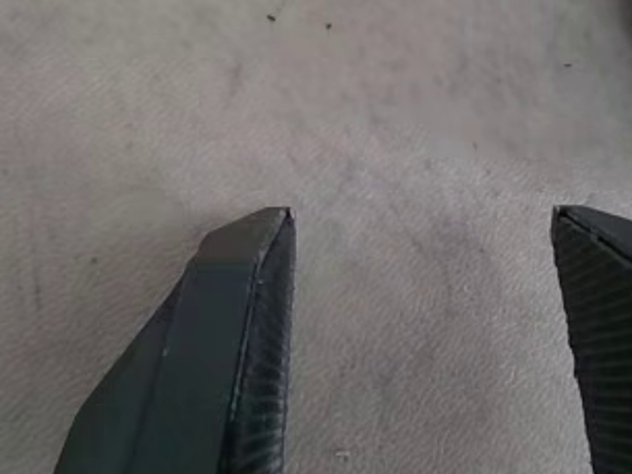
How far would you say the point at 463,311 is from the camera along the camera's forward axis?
0.109 m

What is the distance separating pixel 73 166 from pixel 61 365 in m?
0.024

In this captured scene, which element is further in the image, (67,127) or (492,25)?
(492,25)

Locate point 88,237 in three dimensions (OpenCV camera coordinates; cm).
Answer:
(-2.7, 0.0, 9.7)

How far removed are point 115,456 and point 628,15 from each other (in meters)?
0.126

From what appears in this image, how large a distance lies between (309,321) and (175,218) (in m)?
0.021

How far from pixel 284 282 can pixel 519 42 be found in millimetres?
64

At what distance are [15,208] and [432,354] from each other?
54 mm

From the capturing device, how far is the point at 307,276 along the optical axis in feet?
0.340

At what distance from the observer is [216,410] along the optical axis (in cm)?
6.6

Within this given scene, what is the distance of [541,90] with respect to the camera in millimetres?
131

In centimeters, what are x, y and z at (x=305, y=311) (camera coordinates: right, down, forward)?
(-0.1, 0.9, 10.2)

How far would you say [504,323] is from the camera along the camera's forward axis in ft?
0.363

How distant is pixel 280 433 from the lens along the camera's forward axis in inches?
3.65

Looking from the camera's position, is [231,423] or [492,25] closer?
[231,423]

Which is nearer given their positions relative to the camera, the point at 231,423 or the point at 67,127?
the point at 231,423

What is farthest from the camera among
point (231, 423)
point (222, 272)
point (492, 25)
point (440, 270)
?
point (492, 25)

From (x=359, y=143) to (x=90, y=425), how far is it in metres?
0.058

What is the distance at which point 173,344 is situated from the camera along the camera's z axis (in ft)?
0.249

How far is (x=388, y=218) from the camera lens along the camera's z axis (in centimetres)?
11.1

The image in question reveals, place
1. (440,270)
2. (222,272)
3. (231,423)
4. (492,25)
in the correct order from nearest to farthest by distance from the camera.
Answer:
1. (231,423)
2. (222,272)
3. (440,270)
4. (492,25)

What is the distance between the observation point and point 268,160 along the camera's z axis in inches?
4.25

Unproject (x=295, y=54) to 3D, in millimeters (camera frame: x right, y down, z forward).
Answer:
(-3, -26, 116)
